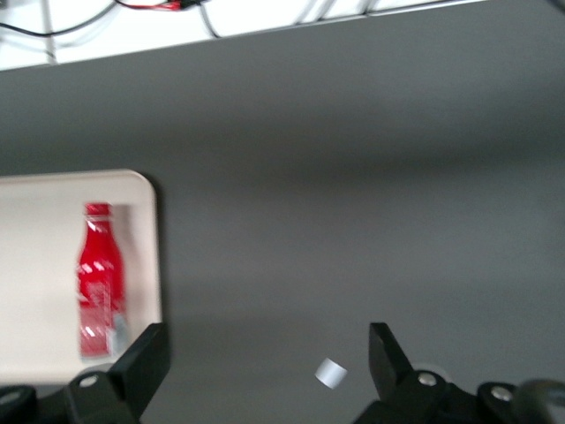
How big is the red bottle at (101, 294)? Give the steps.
Actual size ≈ 18.3 cm
Edge pixels: (98, 203), (104, 356)
Apparent size = sqrt((104 - 98)^2 + (356 - 203)^2) = 153 px
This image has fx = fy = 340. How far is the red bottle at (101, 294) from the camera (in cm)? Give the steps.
Distance from the camera = focal length * actual size / apparent size = 340 * 18.3 / 153 = 40.7 cm
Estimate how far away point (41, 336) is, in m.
0.448
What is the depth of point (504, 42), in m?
0.408
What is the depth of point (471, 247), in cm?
40.7
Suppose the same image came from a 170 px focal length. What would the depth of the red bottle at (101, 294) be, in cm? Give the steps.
Distance from the camera = focal length * actual size / apparent size = 170 * 18.3 / 153 = 20.3 cm
